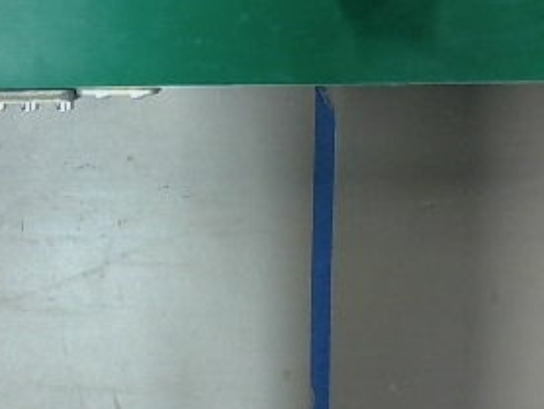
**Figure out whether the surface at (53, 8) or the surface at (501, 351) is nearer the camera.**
the surface at (53, 8)

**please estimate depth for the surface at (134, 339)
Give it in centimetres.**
47.0 centimetres

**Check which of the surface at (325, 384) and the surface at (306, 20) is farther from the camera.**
the surface at (325, 384)

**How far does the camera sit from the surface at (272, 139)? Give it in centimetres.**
44.6 centimetres

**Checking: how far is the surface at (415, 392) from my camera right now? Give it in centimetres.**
47.9 centimetres

